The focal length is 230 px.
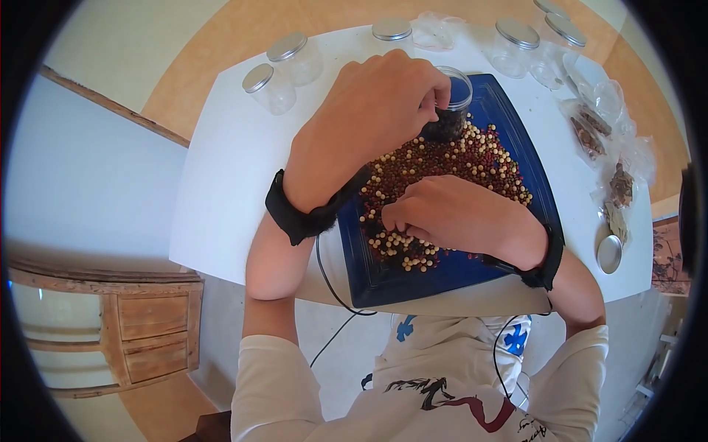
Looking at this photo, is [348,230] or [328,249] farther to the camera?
[328,249]

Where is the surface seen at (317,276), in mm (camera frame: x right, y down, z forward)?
(-49, 80, 319)

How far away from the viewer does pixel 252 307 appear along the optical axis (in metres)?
0.26

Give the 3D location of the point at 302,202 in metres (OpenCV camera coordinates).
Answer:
(-0.035, -0.013, 0.160)

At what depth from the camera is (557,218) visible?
0.22 meters

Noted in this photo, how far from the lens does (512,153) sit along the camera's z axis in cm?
25.6

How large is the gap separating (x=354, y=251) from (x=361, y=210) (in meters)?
0.06

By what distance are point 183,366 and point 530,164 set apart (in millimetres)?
2138

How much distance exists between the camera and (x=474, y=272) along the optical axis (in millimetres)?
248

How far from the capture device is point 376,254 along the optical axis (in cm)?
29.2

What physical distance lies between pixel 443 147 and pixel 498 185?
0.310 feet

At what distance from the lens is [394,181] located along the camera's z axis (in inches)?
11.93

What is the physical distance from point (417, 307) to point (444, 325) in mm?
190

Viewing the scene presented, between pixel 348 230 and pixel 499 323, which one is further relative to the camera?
pixel 499 323

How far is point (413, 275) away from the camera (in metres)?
0.27

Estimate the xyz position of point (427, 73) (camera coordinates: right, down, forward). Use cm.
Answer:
(5.3, -10.3, 12.8)

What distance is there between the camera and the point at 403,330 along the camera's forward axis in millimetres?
424

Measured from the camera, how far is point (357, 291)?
0.29 m

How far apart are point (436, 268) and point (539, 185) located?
19.2 centimetres

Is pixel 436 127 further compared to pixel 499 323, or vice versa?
pixel 499 323

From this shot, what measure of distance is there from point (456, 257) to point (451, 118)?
185 mm
